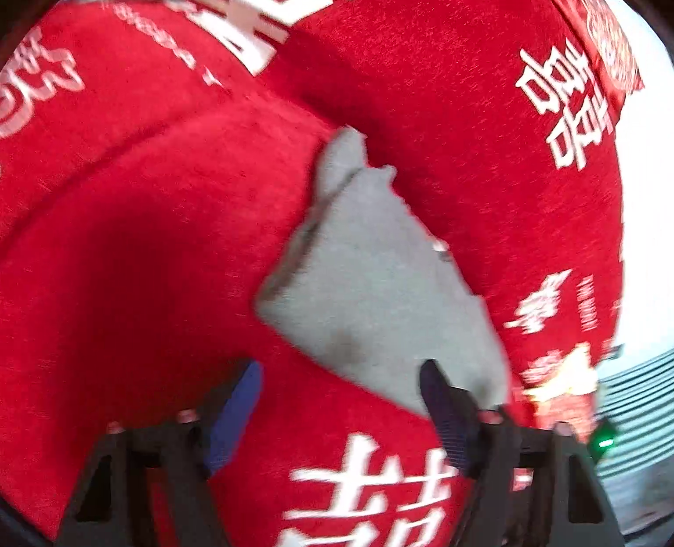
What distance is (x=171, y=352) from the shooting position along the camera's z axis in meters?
0.090

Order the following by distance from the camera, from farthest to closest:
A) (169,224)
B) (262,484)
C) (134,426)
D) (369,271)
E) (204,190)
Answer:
(369,271) > (204,190) > (169,224) > (262,484) > (134,426)

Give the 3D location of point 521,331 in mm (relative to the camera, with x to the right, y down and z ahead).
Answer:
(483, 144, 577)

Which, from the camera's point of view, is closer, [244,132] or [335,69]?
[244,132]

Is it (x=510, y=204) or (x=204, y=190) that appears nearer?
(x=204, y=190)

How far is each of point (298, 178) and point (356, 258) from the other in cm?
8.6

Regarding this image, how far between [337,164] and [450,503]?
0.342m

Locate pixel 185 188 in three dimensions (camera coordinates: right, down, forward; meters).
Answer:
(-0.084, -0.049, 0.129)

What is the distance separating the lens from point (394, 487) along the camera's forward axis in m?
0.139

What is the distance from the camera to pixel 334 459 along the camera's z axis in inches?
4.71

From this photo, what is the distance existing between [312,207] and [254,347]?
115 millimetres

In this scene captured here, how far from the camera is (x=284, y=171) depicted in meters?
0.201

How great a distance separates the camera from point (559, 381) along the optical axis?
67.7 cm

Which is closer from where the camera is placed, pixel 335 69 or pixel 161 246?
pixel 161 246

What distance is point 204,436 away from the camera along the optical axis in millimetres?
61

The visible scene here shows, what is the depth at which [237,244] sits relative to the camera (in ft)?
0.444

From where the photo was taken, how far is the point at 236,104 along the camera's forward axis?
0.235m

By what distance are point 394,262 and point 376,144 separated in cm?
24.5

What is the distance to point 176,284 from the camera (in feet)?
0.340

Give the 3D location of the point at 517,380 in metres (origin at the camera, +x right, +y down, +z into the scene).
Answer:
(0.586, 0.336, 0.685)

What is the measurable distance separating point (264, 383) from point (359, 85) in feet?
1.182

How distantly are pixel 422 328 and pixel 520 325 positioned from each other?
0.532 m

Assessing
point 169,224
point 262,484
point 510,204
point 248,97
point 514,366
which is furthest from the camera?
point 514,366
